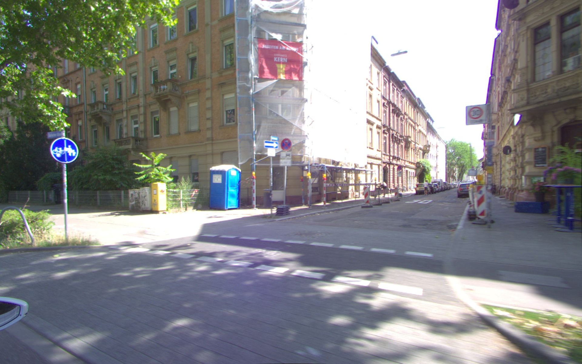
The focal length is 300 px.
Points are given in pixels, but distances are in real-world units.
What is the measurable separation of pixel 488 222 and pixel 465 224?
740 millimetres

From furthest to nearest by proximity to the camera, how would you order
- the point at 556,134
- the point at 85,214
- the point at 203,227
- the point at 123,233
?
1. the point at 85,214
2. the point at 556,134
3. the point at 203,227
4. the point at 123,233

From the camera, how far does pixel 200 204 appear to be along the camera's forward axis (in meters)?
15.6

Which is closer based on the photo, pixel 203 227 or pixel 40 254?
pixel 40 254

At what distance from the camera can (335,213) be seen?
16045 millimetres

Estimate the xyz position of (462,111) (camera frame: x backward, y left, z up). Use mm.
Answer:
(-9595, -5504, 2356)

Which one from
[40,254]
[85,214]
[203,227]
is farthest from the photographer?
[85,214]

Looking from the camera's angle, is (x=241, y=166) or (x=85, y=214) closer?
(x=85, y=214)

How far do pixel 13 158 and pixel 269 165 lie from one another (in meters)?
21.7

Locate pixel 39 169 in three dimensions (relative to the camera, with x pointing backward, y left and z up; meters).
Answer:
(-25.26, 21.34, 1.45)

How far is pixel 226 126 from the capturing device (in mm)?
19652

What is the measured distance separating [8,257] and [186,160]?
16424mm

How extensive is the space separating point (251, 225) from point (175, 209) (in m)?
5.25

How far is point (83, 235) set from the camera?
8515 millimetres

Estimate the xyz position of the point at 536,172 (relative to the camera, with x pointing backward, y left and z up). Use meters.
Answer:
(-12.99, -10.72, 0.65)

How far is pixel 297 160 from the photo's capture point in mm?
19396

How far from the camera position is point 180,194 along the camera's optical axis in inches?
586

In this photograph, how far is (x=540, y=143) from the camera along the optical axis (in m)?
12.8

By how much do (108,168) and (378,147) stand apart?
28.1m

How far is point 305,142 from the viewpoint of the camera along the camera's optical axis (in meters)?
17.2

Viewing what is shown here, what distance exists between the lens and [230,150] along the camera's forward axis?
19.7 metres

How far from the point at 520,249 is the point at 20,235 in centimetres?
1165

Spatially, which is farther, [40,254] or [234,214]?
[234,214]
